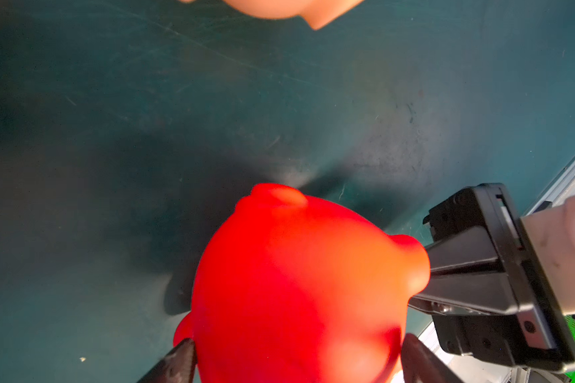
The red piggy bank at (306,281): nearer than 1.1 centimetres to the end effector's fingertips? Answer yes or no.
No.
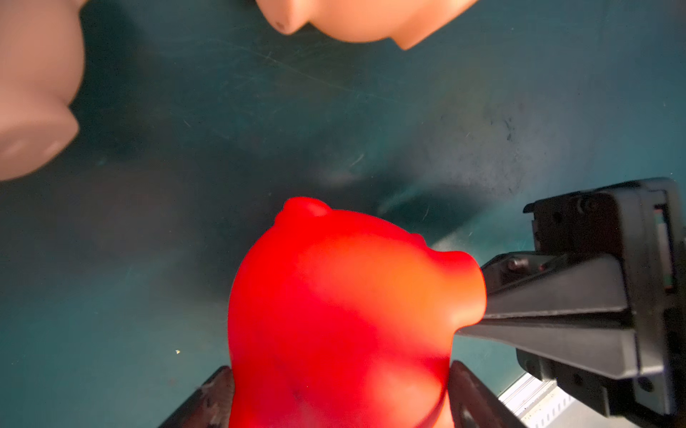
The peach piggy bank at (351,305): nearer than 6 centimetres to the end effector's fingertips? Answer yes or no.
Yes.
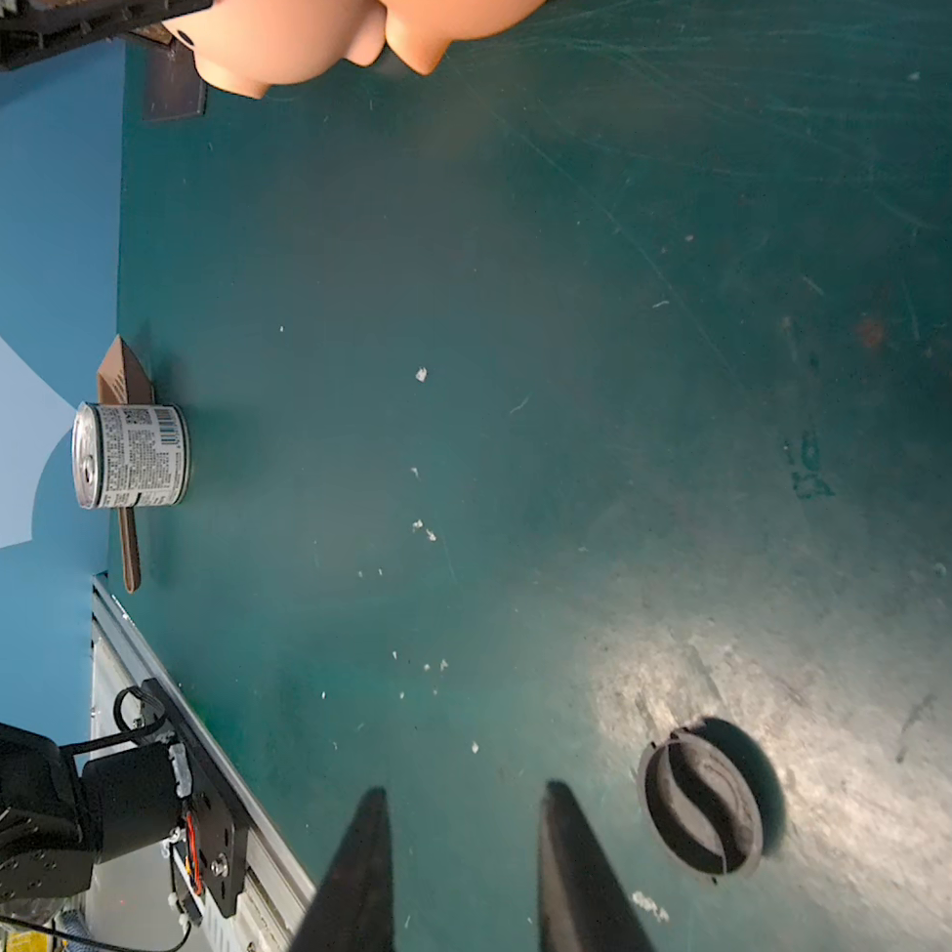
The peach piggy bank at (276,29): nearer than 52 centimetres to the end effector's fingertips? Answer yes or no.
Yes.
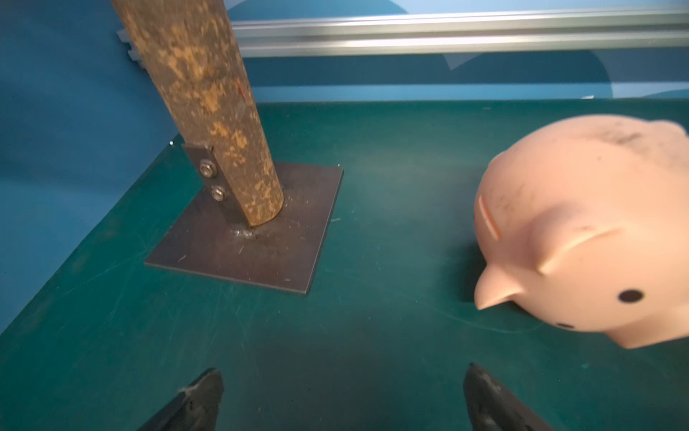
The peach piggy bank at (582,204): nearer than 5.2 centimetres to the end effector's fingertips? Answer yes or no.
No.
